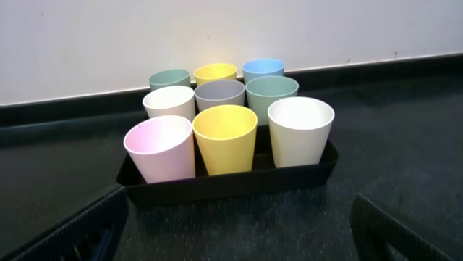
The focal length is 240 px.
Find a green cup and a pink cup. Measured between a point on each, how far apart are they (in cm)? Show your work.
Green cup: pixel (268, 88), depth ≈ 36.9 cm
Pink cup: pixel (158, 141), depth ≈ 28.4 cm
Offset across the image ≈ 16.8 cm
Depth offset = 36.9 − 28.4 = 8.5 cm
Straight-line distance = √(offset across the image² + depth offset²) = √(16.8² + 8.5²) = 18.8 cm
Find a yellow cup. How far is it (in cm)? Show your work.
Pixel: (226, 122)
Edge pixels: (223, 105), (230, 172)
Apparent size = √((230 − 223)² + (172 − 105)²) = 67 px
Actual size ≈ 8.1 cm
Distance from the camera = focal length × actual size / apparent size = 240 × 8.1 / 67 = 29.0 cm
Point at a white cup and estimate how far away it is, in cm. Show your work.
Pixel: (301, 115)
Edge pixels: (299, 97), (306, 164)
Apparent size = √((306 − 299)² + (164 − 97)²) = 67 px
Actual size ≈ 8.2 cm
Distance from the camera = focal length × actual size / apparent size = 240 × 8.2 / 67 = 29.4 cm
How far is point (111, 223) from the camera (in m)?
0.086
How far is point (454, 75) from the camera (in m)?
0.508
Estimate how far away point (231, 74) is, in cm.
38.9
